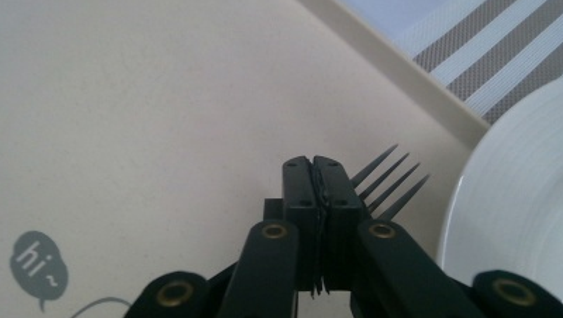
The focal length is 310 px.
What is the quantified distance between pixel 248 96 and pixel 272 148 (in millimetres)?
31

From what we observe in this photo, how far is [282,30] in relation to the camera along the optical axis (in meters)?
0.171

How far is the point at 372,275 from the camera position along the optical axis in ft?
0.204

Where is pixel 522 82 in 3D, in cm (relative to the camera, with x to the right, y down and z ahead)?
(12.7, -4.0, 15.9)

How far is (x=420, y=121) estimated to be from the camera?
0.149 m

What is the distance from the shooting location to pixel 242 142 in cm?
14.6

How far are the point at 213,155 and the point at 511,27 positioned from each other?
0.181 meters

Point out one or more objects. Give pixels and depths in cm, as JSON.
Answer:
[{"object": "white plate", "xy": [527, 206], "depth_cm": 10.7}]

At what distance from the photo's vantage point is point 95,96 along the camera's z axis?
15.7 centimetres

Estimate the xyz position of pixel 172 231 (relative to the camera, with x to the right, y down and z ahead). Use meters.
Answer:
(-0.047, 0.031, 0.132)

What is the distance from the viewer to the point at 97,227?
133 mm

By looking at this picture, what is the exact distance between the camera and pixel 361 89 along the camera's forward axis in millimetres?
156

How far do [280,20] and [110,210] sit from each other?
0.132 meters

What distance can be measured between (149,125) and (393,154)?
118mm

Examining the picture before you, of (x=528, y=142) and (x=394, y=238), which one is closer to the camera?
(x=394, y=238)

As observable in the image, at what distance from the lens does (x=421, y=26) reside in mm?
174

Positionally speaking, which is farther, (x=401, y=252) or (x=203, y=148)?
(x=203, y=148)

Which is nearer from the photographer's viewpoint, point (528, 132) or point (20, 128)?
point (528, 132)
